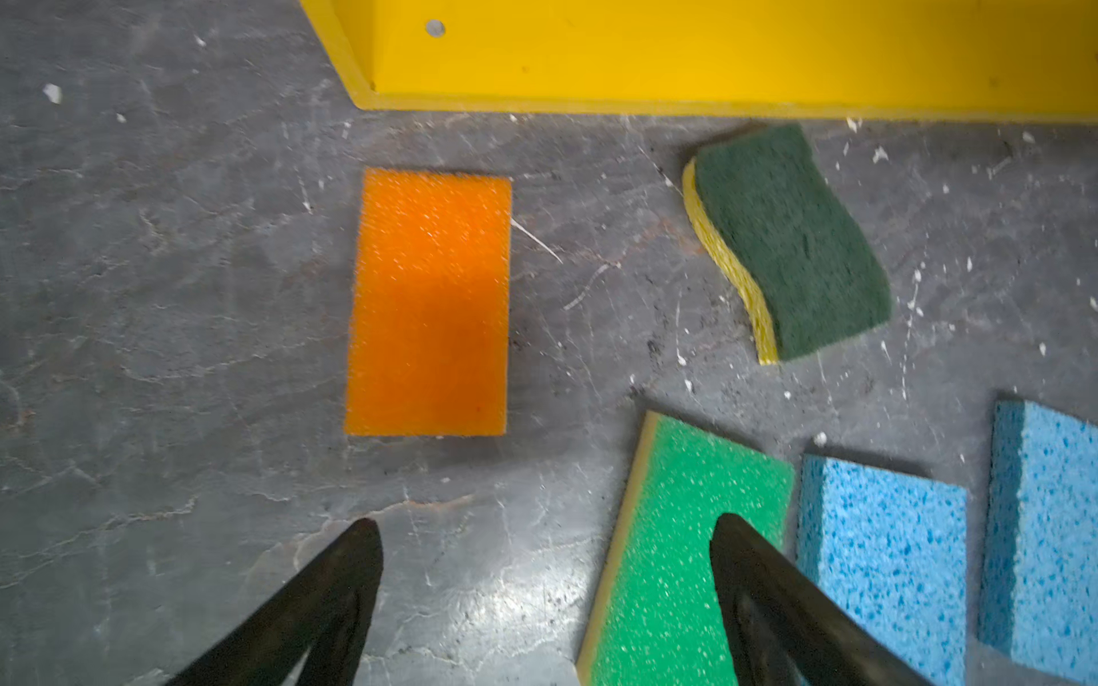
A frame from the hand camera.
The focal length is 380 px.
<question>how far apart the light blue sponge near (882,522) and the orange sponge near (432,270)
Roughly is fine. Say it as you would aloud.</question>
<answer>twenty-four centimetres</answer>
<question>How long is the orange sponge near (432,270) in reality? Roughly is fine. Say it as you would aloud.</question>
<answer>eleven centimetres</answer>
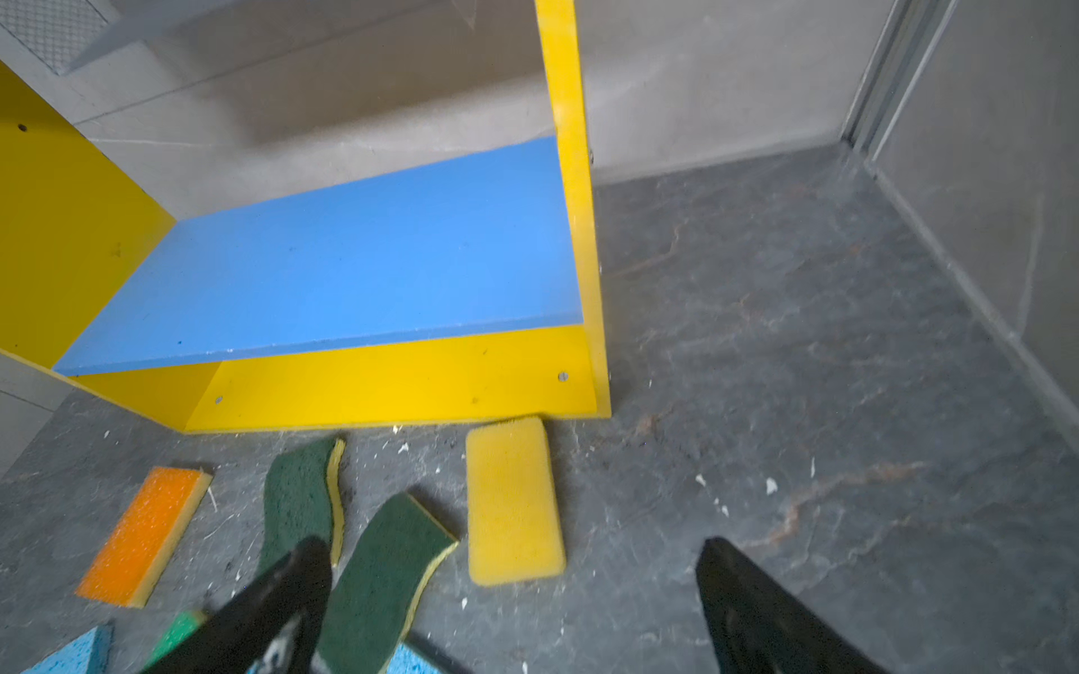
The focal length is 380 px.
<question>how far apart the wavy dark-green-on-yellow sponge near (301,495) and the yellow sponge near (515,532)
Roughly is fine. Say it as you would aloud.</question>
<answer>twenty-one centimetres</answer>
